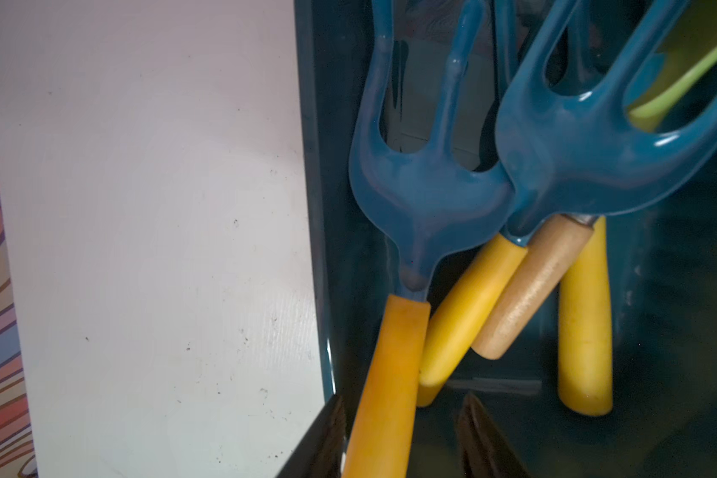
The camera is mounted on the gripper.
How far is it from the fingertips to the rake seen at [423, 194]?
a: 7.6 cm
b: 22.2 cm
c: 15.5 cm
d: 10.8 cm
a
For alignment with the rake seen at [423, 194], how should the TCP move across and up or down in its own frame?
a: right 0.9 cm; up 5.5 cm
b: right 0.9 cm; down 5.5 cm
a
